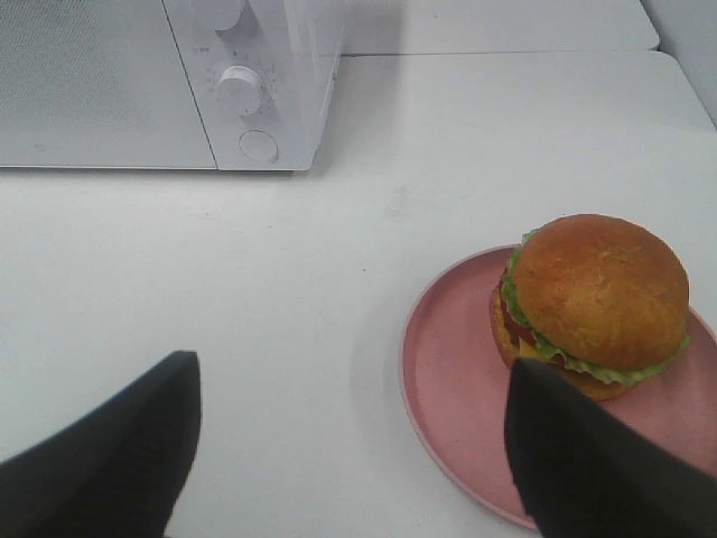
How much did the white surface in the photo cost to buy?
I can't tell what the white surface cost from a photo.
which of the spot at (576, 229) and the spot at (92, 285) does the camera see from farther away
the spot at (92, 285)
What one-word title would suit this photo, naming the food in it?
Burger
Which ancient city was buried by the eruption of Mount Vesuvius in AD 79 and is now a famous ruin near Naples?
The city was Pompeii.
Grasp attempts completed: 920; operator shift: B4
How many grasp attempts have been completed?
920 grasp attempts have been completed.
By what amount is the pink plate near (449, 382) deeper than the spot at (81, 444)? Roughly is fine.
30 cm
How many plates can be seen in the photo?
One plate
